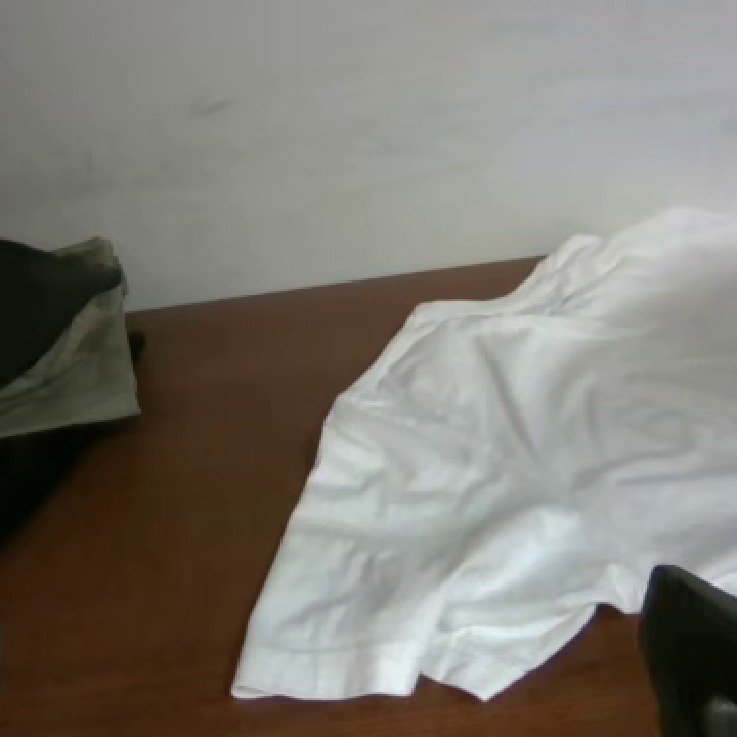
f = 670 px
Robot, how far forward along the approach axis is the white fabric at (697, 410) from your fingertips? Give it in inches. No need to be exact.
11 in
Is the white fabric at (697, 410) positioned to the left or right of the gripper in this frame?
Right
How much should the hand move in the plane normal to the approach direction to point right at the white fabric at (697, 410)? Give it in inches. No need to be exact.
Right 9 in; down 5 in
